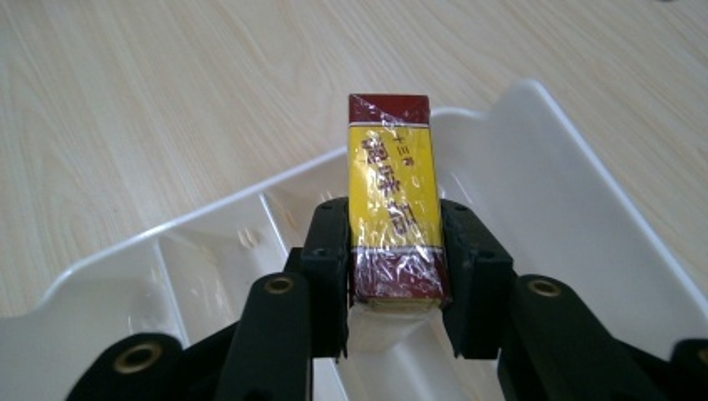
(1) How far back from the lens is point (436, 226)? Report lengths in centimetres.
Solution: 8.5 centimetres
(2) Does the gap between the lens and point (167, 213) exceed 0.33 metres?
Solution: no
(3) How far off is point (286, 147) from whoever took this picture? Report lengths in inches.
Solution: 9.4 inches
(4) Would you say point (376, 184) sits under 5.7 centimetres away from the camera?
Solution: no
